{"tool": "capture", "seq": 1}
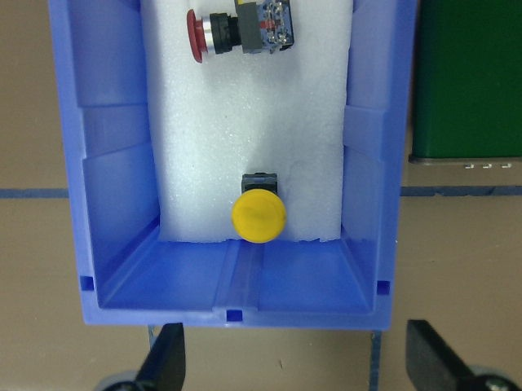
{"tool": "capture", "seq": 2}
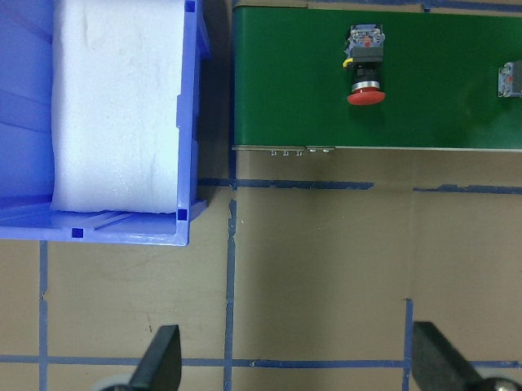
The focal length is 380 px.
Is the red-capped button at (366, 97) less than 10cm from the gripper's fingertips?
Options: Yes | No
No
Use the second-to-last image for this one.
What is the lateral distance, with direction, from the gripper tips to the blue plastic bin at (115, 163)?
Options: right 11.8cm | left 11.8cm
left 11.8cm
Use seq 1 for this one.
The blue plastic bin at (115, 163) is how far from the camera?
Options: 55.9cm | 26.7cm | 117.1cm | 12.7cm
26.7cm
